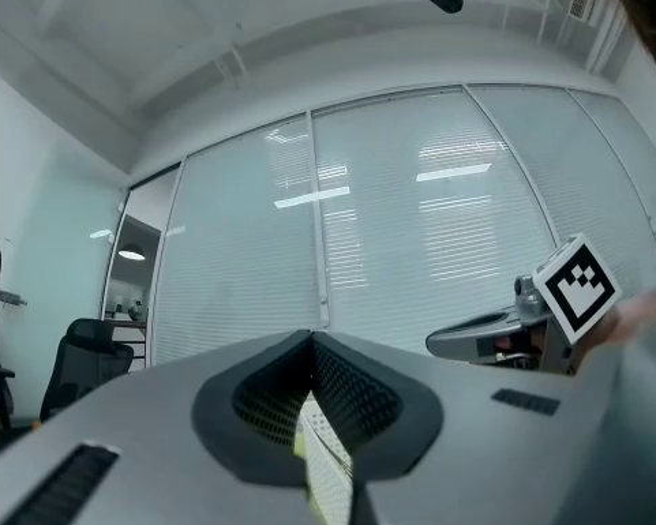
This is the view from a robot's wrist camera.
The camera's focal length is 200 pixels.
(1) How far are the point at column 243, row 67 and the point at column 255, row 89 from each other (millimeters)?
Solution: 229 mm
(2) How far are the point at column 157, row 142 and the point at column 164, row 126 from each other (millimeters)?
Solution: 298 mm
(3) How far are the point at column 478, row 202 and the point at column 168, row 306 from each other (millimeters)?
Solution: 1732 mm
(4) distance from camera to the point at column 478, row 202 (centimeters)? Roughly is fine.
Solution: 82 cm
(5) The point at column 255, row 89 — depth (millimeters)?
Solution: 1369 mm
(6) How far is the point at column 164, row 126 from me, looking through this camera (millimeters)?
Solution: 1614 mm
